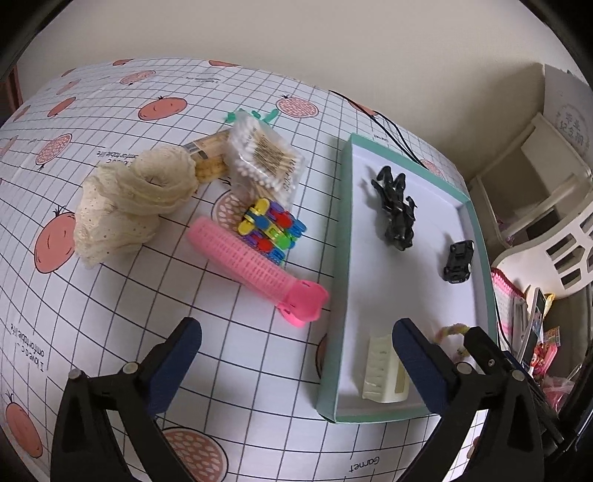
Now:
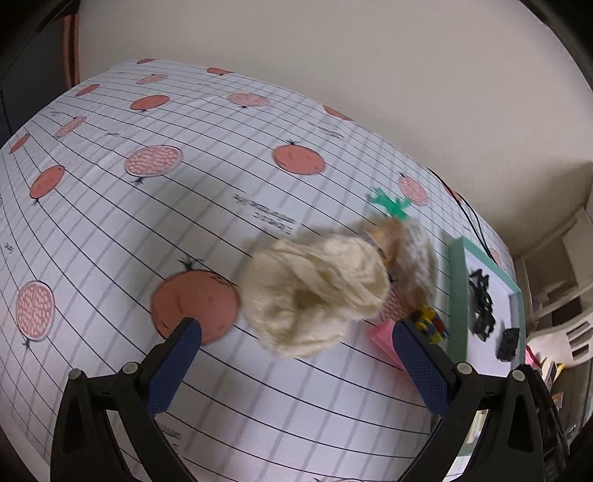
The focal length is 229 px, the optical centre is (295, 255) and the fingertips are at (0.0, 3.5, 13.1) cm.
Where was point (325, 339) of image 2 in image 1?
[114, 237]
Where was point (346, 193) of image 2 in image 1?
[200, 121]
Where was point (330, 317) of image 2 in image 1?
[118, 216]
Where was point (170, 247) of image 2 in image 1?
[50, 204]
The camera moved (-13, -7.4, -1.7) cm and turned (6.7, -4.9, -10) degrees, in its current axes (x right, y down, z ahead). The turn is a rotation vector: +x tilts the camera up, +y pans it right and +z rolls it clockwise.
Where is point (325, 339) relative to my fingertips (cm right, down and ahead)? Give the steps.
In image 1: (114, 237)
Lens distortion: too large to triangulate
Depth by eye ≈ 14.6 cm
Right of the camera ≈ 2.1 cm
Down from the camera ≈ 5.7 cm
From the fingertips = (right, down, depth) - fingertips = (2.1, 5.7, 14.6) - (0.0, 3.5, 13.1) = (2.1, 2.2, 1.5) cm
Between the fingers? no
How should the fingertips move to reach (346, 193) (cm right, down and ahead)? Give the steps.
In image 1: (200, 121)
Lens distortion: too large to triangulate
Depth by eye ≈ 26.7 cm
Right of the camera ≈ 6.2 cm
Down from the camera ≈ -7.5 cm
From the fingertips = (right, down, depth) - fingertips = (6.2, -7.5, 26.7) - (0.0, 3.5, 13.1) = (6.2, -11.0, 13.6) cm
Between the fingers? no
